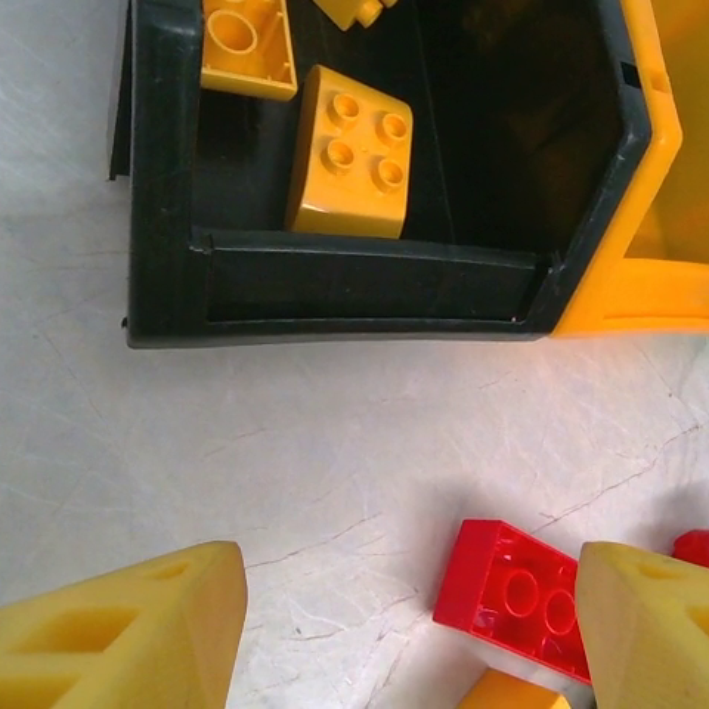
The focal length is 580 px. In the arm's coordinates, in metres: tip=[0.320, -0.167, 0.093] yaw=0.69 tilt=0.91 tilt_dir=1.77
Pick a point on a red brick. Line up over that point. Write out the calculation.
Red brick: pixel (511, 598)
Where the gripper would land: (265, 564)
Error right in the picture ≈ 0.066 m
Error up in the picture ≈ -0.010 m
Picture right, in the arm's axes = (cos(yaw), sin(yaw)) = (cos(0.69), sin(0.69)) = (0.771, 0.637)
Picture up, in the arm's axes = (-sin(yaw), cos(yaw)) = (-0.637, 0.771)
Move = error right * picture right + error up * picture up = 0.066 * (0.771, 0.637) + (-0.010) * (-0.637, 0.771) = (0.057, 0.034) m
New position = tip + move = (0.320, -0.167) + (0.057, 0.034) = (0.377, -0.133) m
Distance to move = sqrt(0.057^2 + 0.034^2) = 0.066 m
Lined up before moving (within 0.02 m)? 0.066 >= 0.02, so no
